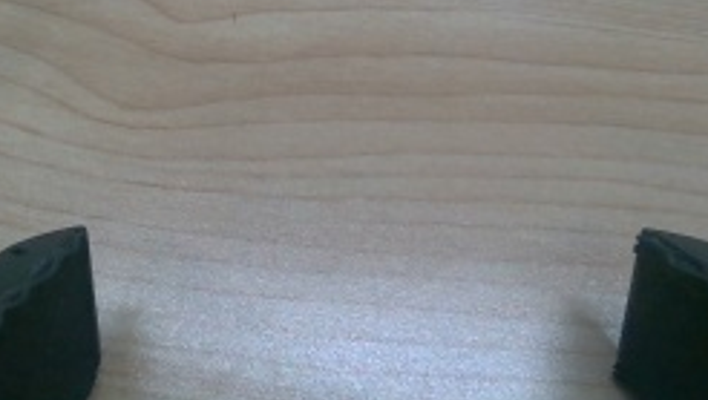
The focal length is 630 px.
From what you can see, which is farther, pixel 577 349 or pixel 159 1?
pixel 159 1

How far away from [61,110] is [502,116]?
8.8 centimetres

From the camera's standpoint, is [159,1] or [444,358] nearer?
[444,358]

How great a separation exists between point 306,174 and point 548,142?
0.048 meters

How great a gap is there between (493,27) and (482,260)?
5.7 centimetres

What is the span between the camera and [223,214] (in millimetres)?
113

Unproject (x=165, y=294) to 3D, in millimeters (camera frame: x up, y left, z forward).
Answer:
(-16, 32, 104)

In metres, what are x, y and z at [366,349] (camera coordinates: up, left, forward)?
(-0.024, -0.002, 0.102)

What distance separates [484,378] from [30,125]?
0.097 m

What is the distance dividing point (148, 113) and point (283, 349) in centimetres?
5.6

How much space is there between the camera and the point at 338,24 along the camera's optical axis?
0.453 ft

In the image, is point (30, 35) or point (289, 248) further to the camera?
point (30, 35)

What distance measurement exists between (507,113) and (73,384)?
0.094 metres

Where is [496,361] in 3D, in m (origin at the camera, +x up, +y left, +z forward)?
(-0.026, -0.023, 0.102)

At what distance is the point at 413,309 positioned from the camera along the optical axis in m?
0.106

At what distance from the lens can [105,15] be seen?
136mm

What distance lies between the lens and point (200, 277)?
0.106m

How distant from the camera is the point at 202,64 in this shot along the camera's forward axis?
0.130 metres

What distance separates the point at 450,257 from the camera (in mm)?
111

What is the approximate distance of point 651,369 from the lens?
0.084m

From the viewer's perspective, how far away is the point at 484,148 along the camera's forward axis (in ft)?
0.406
